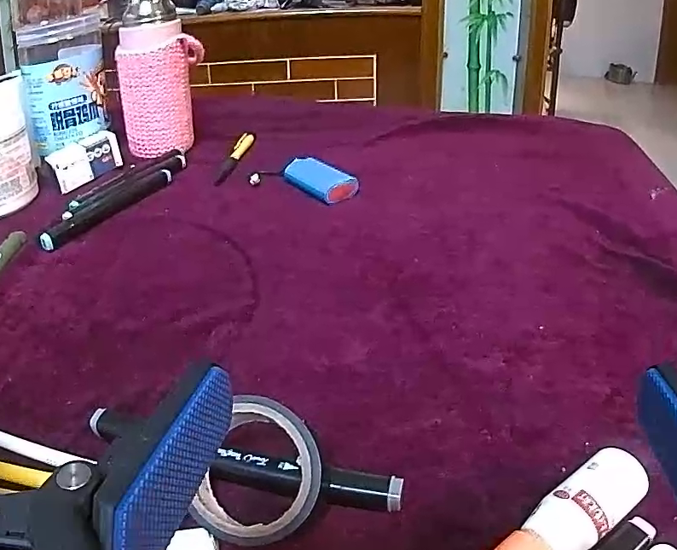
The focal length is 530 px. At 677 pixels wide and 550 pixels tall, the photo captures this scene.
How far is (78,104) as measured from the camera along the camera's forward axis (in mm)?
485

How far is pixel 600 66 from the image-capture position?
3796 millimetres

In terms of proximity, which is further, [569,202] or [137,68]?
[137,68]

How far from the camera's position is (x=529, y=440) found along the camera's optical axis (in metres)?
0.221

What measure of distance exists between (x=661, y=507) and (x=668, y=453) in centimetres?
12.5

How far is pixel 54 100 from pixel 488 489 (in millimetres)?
520

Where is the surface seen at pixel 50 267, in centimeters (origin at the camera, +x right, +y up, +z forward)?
(-22.5, 0.0, 36.4)

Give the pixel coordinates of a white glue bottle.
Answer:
(570,516)

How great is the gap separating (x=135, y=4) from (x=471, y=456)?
501mm

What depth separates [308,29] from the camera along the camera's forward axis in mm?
1105

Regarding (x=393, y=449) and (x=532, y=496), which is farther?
(x=393, y=449)

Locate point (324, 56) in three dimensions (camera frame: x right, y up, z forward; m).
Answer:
(-0.044, 0.498, 1.137)

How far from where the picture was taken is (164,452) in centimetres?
8.8

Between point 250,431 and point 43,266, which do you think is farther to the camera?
point 43,266

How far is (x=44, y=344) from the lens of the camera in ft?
0.950

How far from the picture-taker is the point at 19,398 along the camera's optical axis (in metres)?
0.251

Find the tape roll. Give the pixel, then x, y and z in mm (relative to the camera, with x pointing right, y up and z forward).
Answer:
(255, 473), at (-35, -80, 200)

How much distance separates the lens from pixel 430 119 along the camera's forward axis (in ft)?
1.950

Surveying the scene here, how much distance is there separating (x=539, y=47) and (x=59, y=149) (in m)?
1.066
